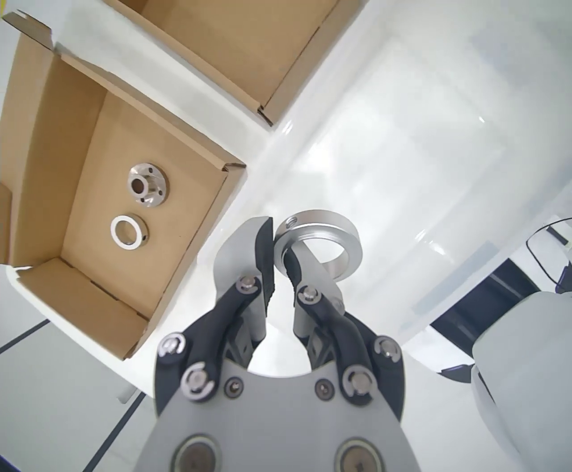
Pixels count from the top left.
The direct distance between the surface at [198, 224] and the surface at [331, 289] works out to 23 cm.
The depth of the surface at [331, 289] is 10 cm.
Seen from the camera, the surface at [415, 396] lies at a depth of 90 cm.
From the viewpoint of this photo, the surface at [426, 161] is 23 cm away.
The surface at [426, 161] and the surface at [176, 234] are 32 cm apart.
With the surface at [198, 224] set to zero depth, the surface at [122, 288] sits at 5 cm.
